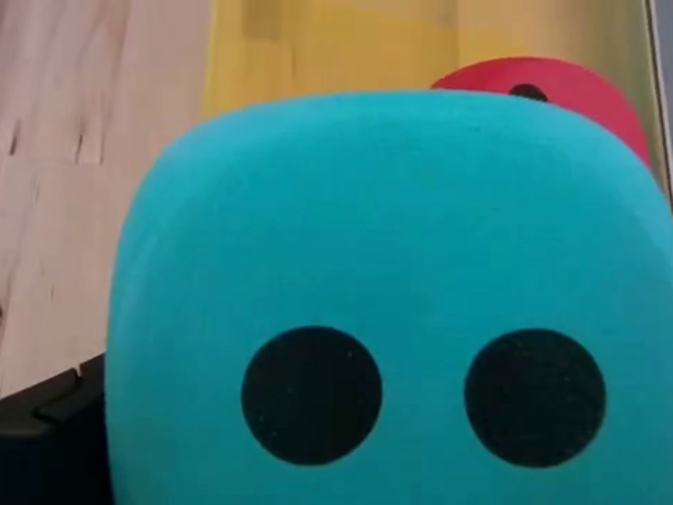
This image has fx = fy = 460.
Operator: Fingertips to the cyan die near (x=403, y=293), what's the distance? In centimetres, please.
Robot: 5.6
